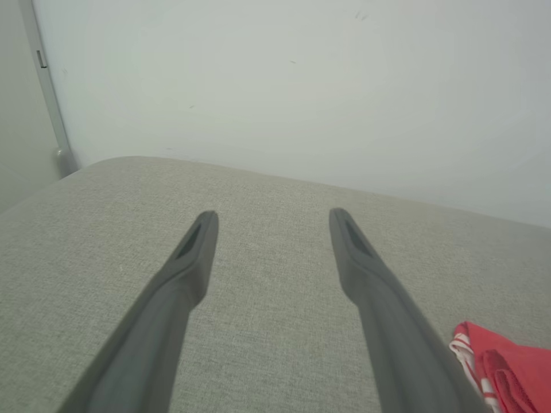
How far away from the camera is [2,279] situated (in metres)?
0.246

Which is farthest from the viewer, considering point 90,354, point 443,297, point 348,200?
point 348,200

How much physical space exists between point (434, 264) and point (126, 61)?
2.258ft

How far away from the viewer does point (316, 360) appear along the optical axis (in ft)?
0.685

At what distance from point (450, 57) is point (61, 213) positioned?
64.8 cm

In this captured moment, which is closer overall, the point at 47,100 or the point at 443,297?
the point at 443,297

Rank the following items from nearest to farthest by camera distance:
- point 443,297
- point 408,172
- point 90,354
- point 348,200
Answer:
point 90,354, point 443,297, point 348,200, point 408,172

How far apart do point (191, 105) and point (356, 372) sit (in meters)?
0.596

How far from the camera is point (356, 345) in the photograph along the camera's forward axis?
0.220 metres

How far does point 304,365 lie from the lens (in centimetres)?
20.5

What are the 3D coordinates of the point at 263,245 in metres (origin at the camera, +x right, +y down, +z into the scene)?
(-0.013, 0.042, 0.306)

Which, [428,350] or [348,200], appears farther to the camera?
[348,200]

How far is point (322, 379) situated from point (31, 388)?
7.49 inches

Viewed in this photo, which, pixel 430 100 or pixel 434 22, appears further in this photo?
pixel 430 100

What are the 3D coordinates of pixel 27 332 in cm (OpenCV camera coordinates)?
(-18.3, 9.3, 20.9)

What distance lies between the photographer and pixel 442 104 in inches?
20.57

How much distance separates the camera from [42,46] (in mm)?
614

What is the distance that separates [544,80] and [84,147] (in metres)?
1.034

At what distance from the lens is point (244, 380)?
0.194m

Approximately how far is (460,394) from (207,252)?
70 mm

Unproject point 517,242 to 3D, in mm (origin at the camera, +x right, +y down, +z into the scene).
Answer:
(334, 50, 367)

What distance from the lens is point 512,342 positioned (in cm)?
22.3

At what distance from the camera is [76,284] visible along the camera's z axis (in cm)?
24.8
